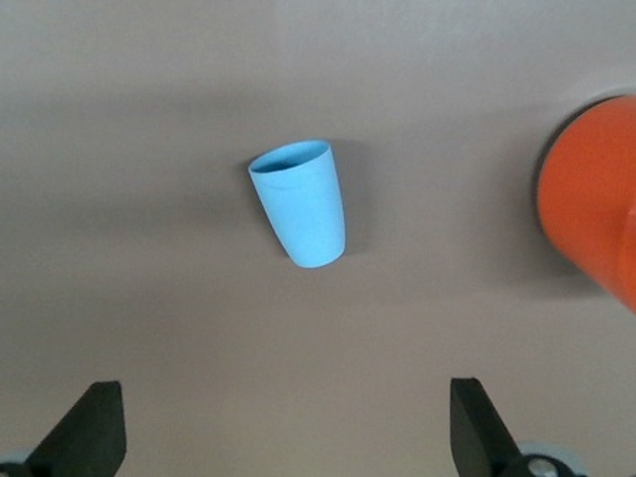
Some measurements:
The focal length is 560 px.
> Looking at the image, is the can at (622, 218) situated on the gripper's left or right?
Right.
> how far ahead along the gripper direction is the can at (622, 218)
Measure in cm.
23.8 cm.
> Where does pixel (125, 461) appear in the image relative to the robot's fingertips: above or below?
Below.
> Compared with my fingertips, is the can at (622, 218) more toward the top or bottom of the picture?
Top.
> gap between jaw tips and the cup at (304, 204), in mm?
332 mm.
